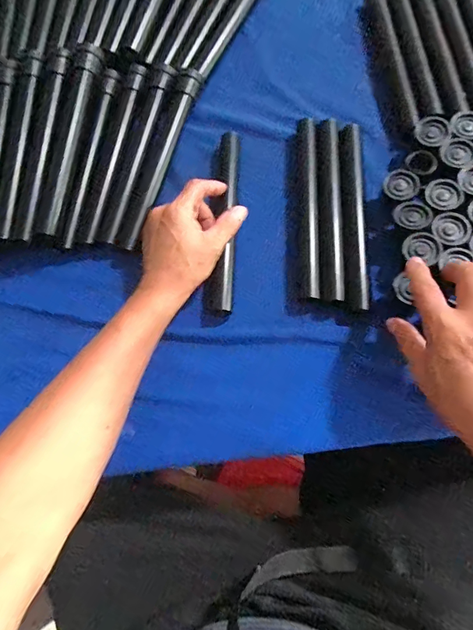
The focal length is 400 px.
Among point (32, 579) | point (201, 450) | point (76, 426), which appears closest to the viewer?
point (32, 579)

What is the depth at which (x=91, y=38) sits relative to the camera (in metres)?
0.509

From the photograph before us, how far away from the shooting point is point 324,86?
49.1cm

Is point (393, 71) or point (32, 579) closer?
point (32, 579)

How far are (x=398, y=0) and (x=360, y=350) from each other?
43.4cm

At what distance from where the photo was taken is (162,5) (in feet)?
1.717

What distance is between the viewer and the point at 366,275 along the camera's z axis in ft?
1.333

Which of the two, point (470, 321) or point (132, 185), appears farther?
point (132, 185)

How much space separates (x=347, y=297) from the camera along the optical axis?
1.311 ft

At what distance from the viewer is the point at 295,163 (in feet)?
1.502

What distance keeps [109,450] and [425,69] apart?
53.0 centimetres

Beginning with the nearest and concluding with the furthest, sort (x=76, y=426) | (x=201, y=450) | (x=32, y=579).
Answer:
(x=32, y=579)
(x=76, y=426)
(x=201, y=450)

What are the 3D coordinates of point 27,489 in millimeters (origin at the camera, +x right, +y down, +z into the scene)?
(-146, 122, 277)

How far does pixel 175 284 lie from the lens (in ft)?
1.268

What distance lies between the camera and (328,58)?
19.69 inches

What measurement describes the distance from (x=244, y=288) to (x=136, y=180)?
188 mm

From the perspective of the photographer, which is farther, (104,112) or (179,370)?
(104,112)

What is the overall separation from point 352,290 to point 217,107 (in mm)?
282

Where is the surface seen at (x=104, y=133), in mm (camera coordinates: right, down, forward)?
(-163, -225, 492)

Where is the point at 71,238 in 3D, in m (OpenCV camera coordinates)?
(-0.188, -0.088, 0.455)

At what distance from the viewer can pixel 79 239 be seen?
17.94 inches

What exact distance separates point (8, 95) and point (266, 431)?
503 millimetres

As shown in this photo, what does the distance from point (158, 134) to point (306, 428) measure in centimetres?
38.0
